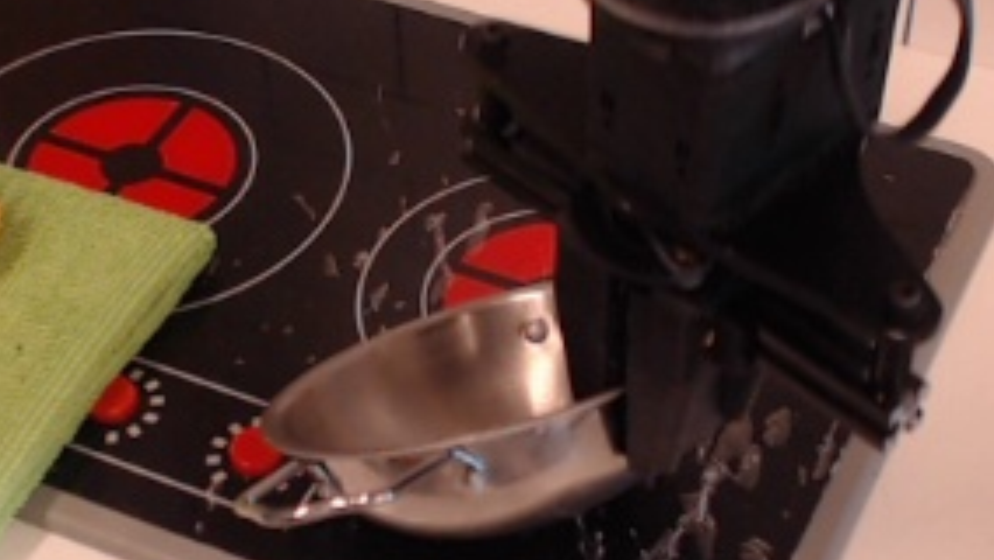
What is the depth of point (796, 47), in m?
0.34
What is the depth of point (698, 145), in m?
0.34
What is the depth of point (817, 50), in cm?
34.5
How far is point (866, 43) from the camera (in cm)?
35.5
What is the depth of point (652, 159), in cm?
35.4
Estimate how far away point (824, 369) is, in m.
0.36
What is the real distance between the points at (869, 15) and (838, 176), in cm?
2.7
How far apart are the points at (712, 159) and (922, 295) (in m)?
0.04
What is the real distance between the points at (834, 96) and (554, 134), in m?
0.06
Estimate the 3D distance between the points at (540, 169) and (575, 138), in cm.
1.1
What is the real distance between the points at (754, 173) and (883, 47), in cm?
3.2
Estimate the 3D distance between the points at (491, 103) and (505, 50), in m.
0.02
